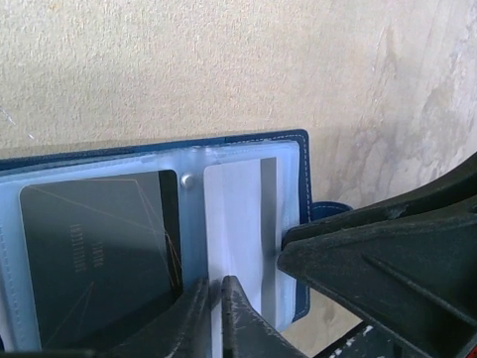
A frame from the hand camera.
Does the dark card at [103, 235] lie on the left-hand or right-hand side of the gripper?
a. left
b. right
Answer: a.
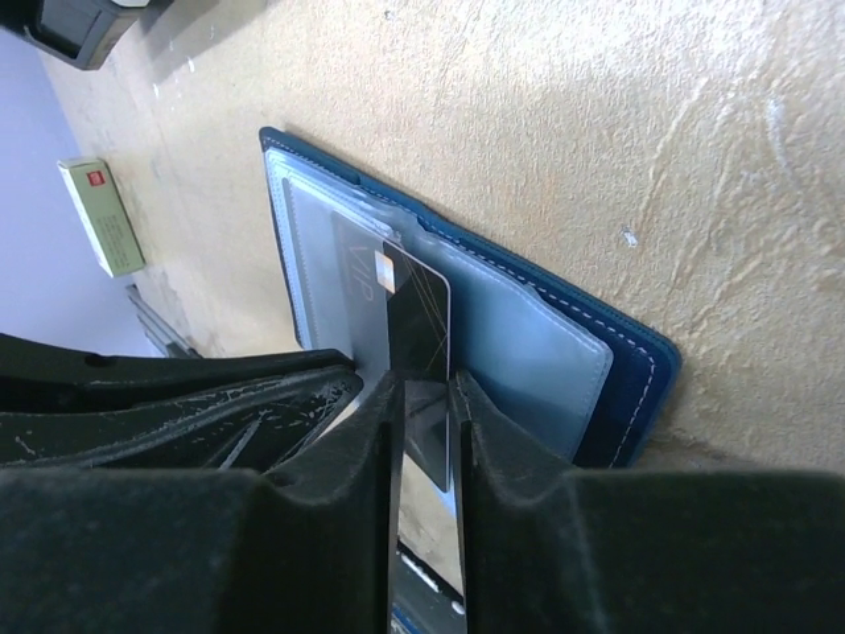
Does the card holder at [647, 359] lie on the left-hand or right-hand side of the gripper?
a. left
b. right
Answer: b.
